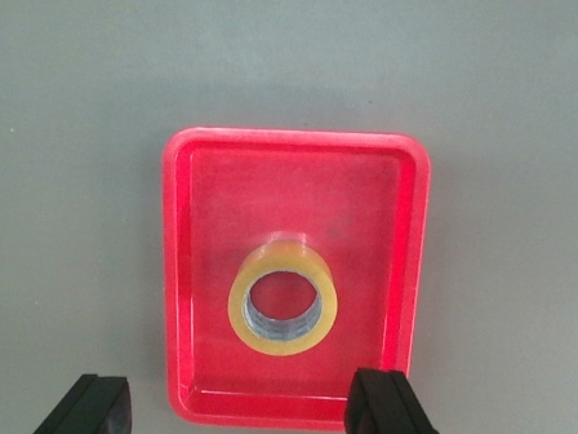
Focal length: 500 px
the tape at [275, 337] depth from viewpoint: 52.7 cm.
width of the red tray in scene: 26.5 cm.
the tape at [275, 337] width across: 10.9 cm.
